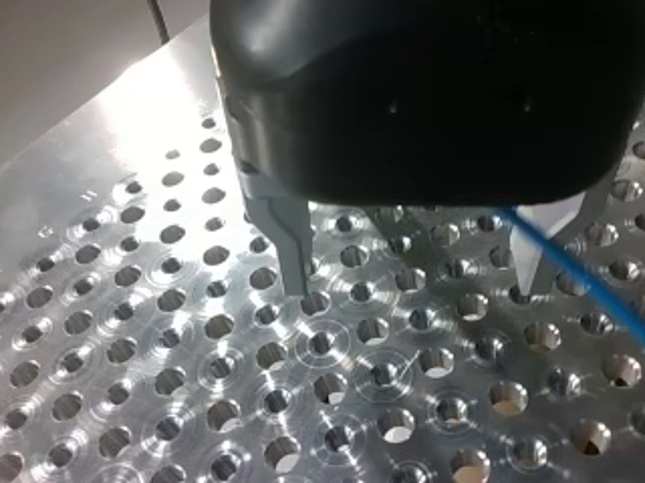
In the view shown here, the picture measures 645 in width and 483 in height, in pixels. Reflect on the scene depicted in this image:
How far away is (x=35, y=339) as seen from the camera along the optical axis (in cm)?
19.0

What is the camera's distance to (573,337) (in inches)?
6.03

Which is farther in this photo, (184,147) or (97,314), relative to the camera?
(184,147)

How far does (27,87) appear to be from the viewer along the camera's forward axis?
0.986ft

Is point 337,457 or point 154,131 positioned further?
point 154,131

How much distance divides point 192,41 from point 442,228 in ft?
0.549

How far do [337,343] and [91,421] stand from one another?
68 millimetres

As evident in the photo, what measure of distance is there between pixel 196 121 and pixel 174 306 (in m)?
0.089

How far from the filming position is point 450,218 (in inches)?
7.41

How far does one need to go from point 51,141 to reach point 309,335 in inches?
5.98

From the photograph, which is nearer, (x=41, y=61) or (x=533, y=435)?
(x=533, y=435)

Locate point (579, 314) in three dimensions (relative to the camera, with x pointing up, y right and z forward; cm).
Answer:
(-1.9, 6.8, 15.7)

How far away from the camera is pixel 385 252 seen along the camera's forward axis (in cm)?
18.5

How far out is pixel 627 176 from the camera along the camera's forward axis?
0.185 metres

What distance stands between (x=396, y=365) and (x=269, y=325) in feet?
0.130

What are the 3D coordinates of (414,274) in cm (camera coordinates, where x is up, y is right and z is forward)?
(-1.0, 2.7, 17.9)

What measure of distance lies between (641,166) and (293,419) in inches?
5.18

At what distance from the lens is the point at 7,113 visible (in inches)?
11.31

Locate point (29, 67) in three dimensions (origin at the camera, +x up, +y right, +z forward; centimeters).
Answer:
(8.5, -14.2, 31.4)

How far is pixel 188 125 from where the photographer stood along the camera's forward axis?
248mm

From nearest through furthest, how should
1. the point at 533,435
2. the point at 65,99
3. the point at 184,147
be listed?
the point at 533,435 < the point at 184,147 < the point at 65,99

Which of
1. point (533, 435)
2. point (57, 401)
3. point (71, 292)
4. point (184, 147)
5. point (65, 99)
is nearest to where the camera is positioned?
point (533, 435)

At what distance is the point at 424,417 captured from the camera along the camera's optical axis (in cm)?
14.8
